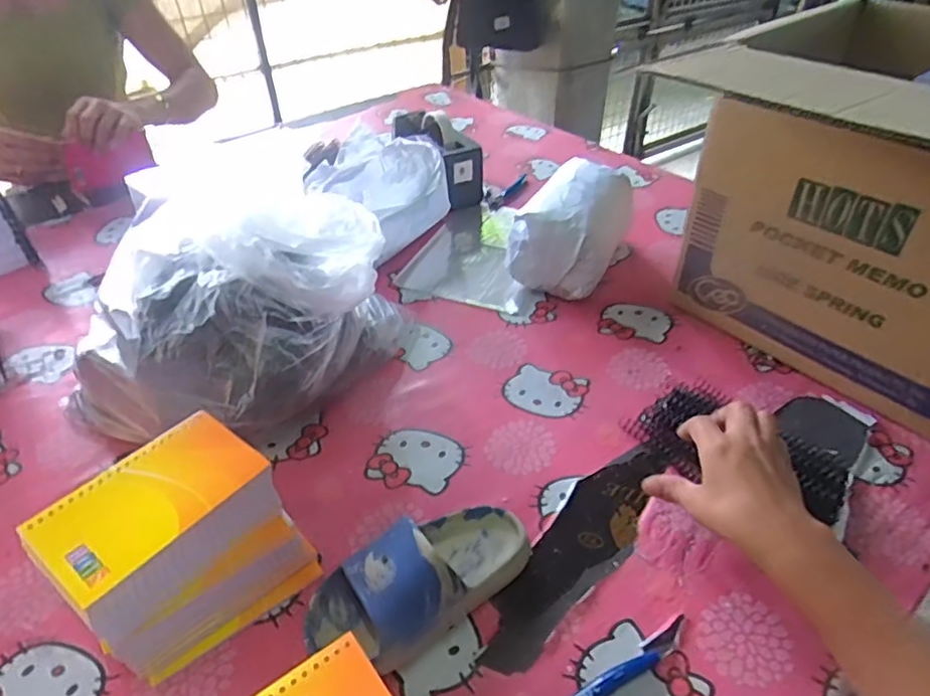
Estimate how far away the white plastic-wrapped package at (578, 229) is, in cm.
77.0
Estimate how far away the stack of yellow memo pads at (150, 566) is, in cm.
43.1
